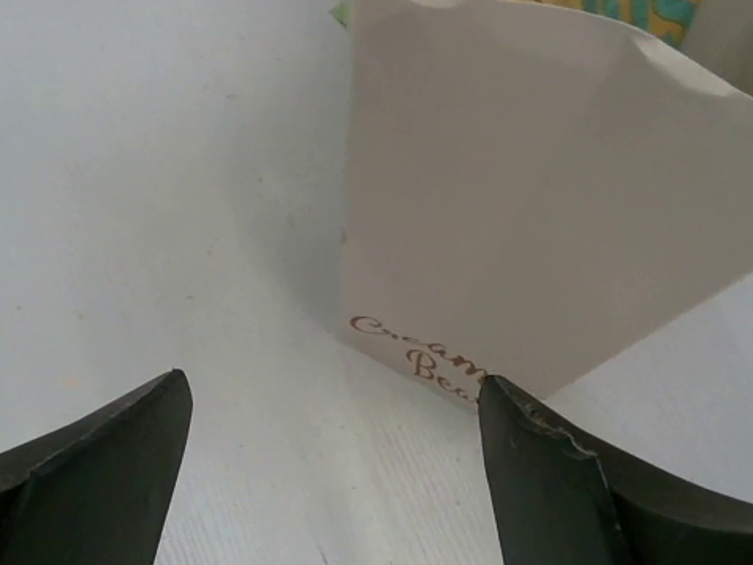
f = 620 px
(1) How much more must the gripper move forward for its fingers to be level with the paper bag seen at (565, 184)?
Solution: That'd be 0.05 m.
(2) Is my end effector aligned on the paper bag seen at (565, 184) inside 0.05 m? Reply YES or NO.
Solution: NO
